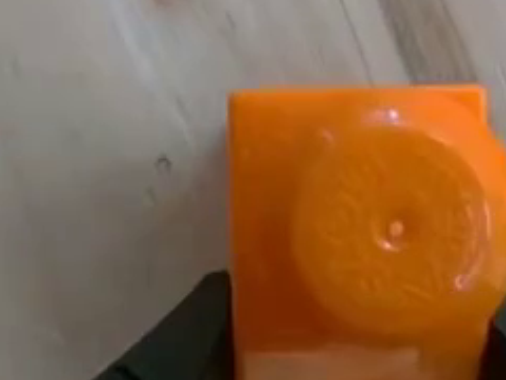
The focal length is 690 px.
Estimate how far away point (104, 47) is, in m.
0.113
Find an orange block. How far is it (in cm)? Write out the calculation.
Position in the image: (374, 178)
Opposite edges: (234, 312), (493, 308)
Apparent span = sqrt((493 - 234)^2 + (312 - 308)^2) = 259 px
Real span: about 2.7 cm
Depth = focal length * real span / apparent span = 690 * 2.7 / 259 = 7.2 cm
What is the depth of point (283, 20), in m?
0.117
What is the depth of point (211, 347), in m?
0.079
